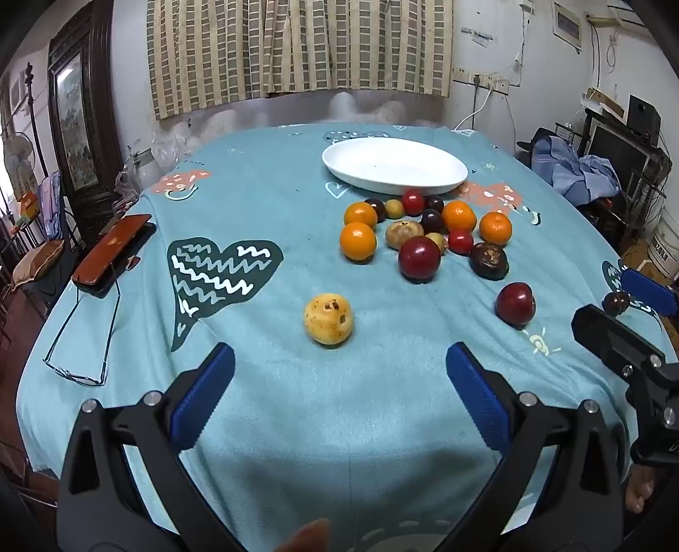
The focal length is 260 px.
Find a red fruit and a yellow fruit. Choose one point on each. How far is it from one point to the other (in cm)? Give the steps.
Red fruit: pixel (516, 304), depth ≈ 18.6 cm
Yellow fruit: pixel (328, 319), depth ≈ 18.3 cm
Difference in the image plane ≈ 16.1 cm
Depth difference = 18.6 - 18.3 = 0.3 cm
Straight-line distance = sqrt(difference in the image plane^2 + depth difference^2) = sqrt(16.1^2 + 0.3^2) = 16.1 cm
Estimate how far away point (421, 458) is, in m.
0.125
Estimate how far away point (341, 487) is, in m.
0.117
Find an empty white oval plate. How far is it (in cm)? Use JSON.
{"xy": [395, 166], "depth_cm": 46.0}
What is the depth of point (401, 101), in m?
1.056
